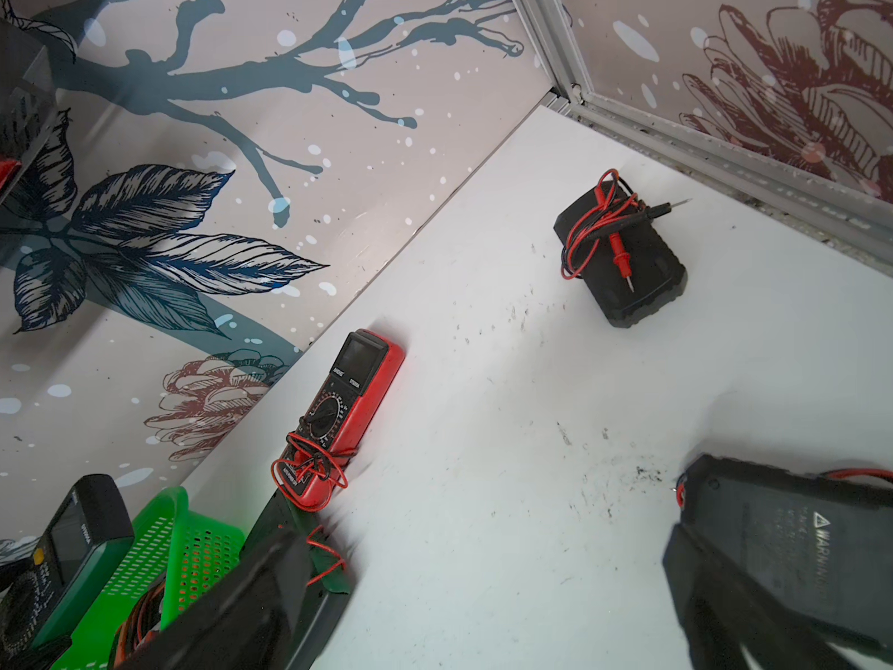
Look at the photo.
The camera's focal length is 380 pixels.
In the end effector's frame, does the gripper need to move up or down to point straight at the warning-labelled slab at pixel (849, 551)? down
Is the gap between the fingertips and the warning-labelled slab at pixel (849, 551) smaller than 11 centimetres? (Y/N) N
